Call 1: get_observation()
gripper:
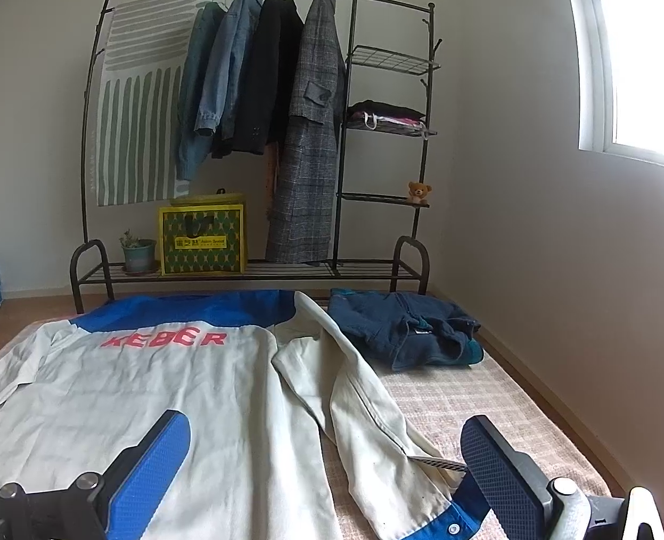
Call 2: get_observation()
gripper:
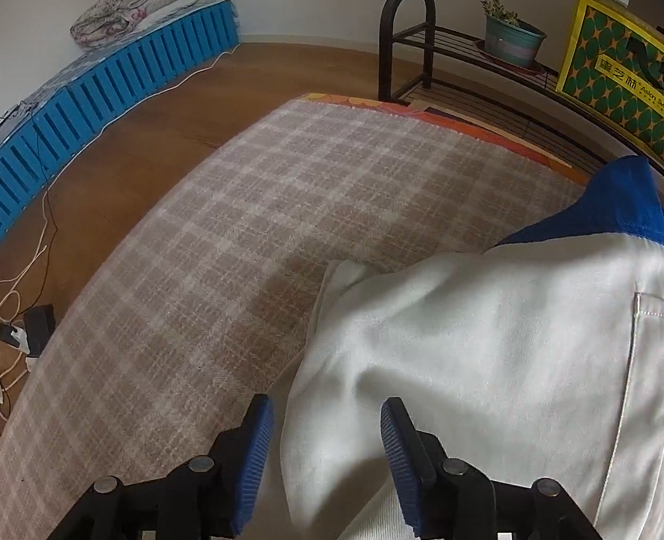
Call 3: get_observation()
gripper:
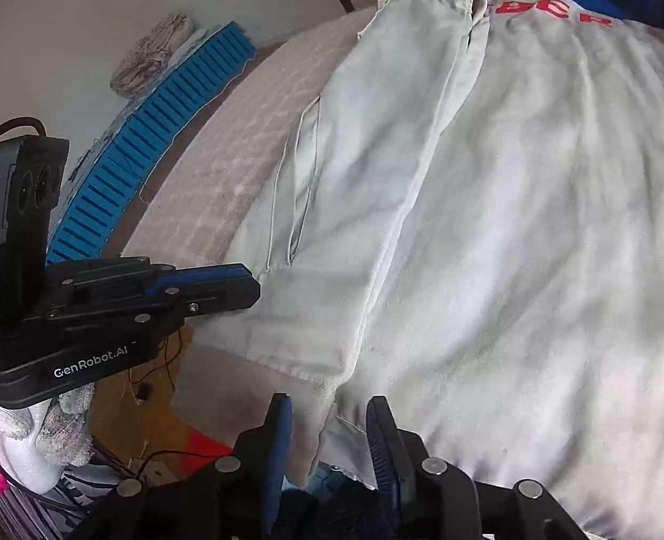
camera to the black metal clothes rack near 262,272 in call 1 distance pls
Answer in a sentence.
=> The depth is 1302 mm.
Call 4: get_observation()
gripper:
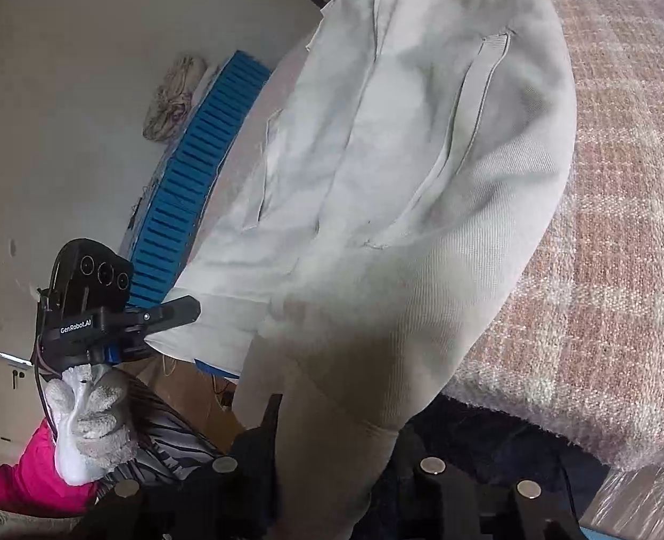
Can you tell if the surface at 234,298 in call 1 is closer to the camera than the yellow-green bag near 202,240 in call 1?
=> Yes
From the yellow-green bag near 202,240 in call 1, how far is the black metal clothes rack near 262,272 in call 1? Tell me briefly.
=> Just about 282 mm.
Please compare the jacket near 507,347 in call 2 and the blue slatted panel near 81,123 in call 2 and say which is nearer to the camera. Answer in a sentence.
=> The jacket is closer to the camera.
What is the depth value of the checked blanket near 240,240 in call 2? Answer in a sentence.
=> The checked blanket near 240,240 in call 2 sits about 231 mm away.
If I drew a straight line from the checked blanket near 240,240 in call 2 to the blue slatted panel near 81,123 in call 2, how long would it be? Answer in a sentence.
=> It comes to 1337 mm.
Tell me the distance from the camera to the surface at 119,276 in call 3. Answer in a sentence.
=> It's 165 mm away.
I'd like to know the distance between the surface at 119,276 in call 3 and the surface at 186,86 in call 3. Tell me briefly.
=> approx 1833 mm
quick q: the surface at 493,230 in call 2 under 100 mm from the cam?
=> No
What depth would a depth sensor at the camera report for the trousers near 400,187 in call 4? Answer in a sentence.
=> The depth is 152 mm.
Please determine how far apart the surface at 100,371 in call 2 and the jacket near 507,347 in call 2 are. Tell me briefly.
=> approx 247 mm
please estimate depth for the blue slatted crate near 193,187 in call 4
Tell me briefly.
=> Maybe 1686 mm.
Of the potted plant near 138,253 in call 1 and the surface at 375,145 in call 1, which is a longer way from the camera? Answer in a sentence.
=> The surface at 375,145 in call 1 is deeper.
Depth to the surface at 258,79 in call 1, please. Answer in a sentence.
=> I'd say 884 mm.
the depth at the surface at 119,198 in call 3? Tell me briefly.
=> Estimated at 1374 mm.
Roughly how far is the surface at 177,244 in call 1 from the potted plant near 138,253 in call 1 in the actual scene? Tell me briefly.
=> Close to 197 mm.
